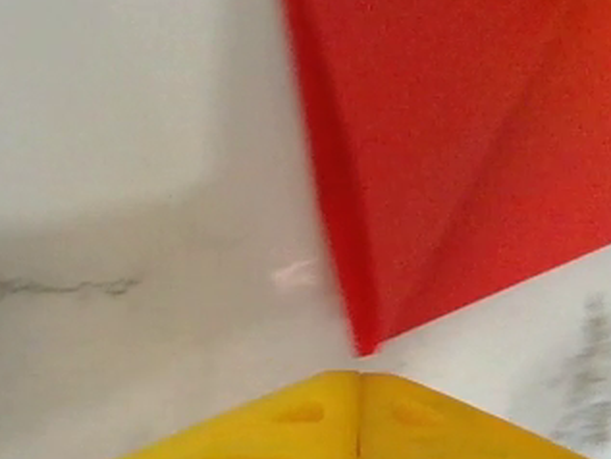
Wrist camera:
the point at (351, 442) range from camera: 7 centimeters
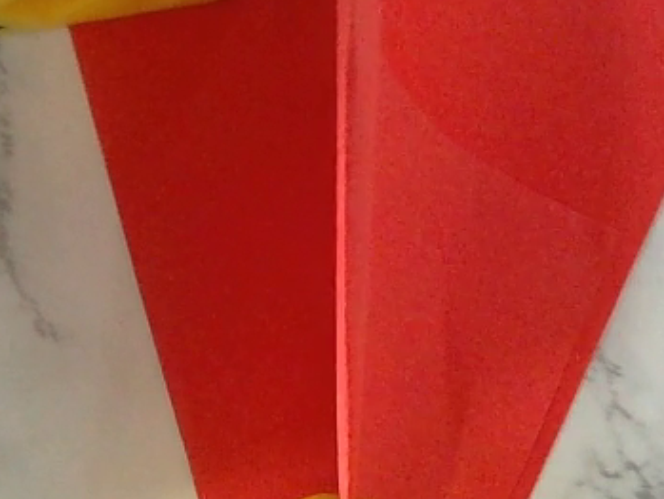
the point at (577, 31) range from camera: 11 centimeters
